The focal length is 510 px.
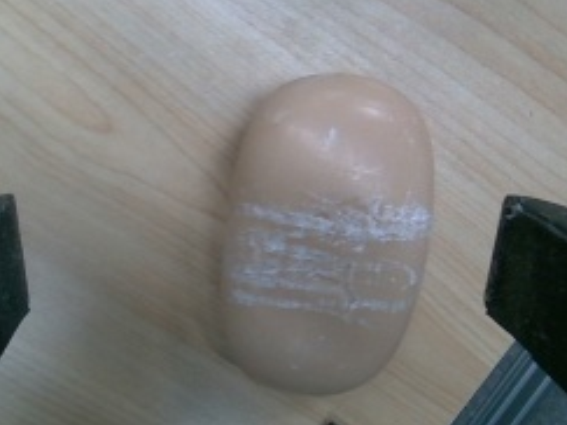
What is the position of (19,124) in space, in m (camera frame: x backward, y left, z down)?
(-0.137, 0.076, -0.025)

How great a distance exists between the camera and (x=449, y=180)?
165mm

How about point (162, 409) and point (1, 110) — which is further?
point (162, 409)

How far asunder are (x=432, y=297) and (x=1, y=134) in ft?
0.467

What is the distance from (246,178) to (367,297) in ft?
0.152

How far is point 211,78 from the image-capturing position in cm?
14.6

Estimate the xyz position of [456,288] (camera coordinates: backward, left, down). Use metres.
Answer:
(-0.172, -0.055, 0.024)

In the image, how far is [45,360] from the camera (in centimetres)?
15.1

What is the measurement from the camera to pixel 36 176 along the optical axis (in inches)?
5.55

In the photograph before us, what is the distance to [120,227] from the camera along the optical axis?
148mm

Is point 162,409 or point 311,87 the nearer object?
point 311,87

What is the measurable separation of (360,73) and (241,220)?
0.190ft

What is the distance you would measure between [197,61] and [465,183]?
0.091 meters

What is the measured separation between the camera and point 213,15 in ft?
0.468

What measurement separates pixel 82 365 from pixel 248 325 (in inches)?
2.23

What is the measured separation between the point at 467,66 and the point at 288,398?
118 millimetres

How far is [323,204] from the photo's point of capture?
13.5 centimetres

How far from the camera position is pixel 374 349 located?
0.482ft

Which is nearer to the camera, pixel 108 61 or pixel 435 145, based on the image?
pixel 108 61

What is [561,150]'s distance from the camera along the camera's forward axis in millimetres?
169

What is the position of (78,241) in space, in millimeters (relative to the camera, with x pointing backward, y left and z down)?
(-147, 62, 9)
